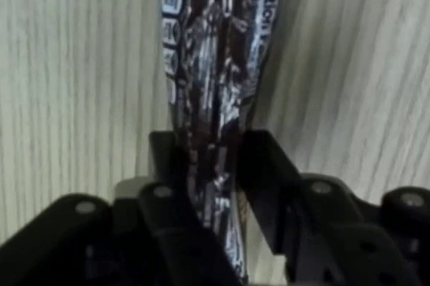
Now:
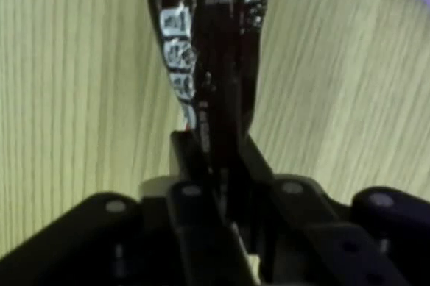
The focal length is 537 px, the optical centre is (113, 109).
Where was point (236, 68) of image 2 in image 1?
moved
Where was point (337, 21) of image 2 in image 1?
out of view
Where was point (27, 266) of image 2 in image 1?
on the gripper
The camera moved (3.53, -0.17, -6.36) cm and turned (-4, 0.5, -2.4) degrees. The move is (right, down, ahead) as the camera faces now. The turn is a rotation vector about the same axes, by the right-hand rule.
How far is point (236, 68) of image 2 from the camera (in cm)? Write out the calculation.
In image 1: it moved, so can't triangulate
Estimated depth ≈ 13.5 cm
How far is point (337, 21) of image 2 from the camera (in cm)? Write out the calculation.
In image 1: out of view, so can't triangulate
Estimated depth ≈ 21.6 cm
